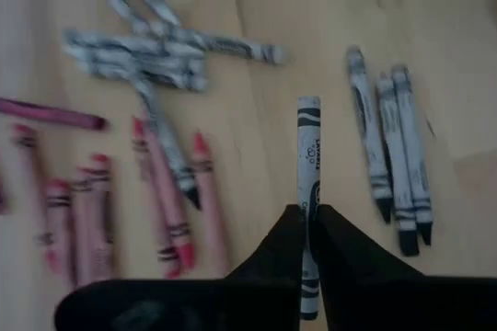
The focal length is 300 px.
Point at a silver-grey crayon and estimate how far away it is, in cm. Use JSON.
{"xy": [367, 115], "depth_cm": 15.2}
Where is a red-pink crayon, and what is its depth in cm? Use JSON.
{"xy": [23, 109], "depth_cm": 17.9}
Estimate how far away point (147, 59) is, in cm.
17.0
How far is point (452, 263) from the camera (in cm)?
14.0
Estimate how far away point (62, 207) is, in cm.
16.5
